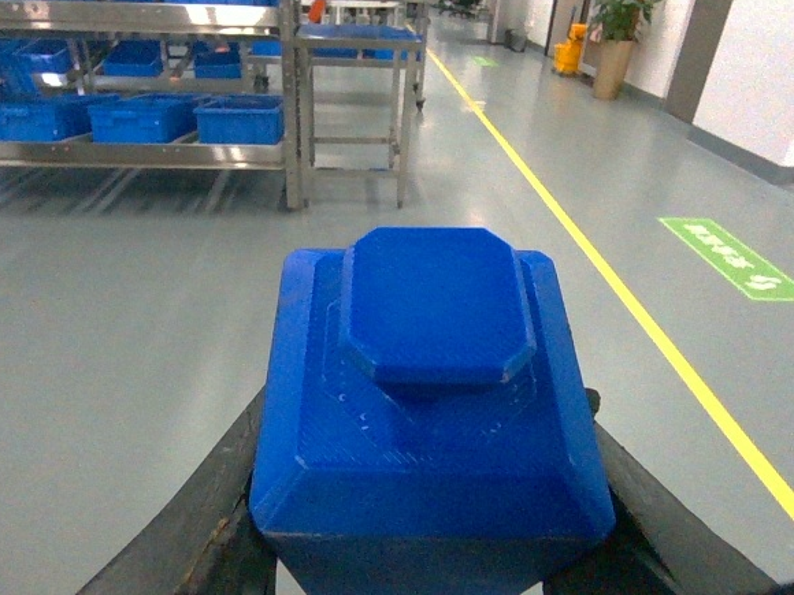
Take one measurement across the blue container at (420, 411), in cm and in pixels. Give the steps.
Real size ≈ 4.1 cm
Opposite edges: (264, 411), (589, 411)
Size in pixels = 589 - 264 = 325 px
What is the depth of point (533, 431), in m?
0.066
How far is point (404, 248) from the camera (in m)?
0.073
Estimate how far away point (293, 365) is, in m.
0.071
